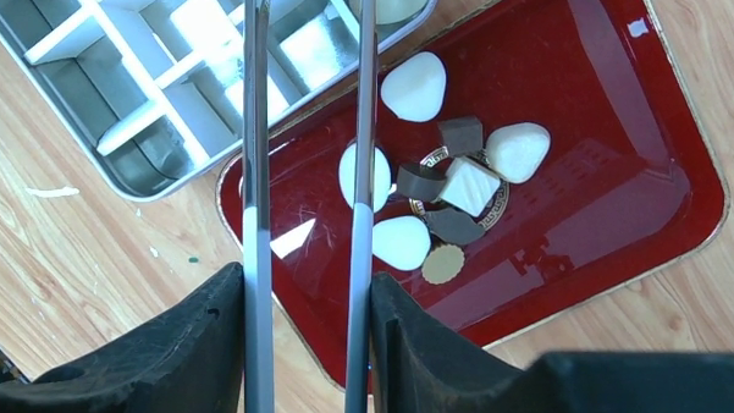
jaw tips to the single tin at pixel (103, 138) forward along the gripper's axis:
112 millimeters
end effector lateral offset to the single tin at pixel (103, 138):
106 millimeters left
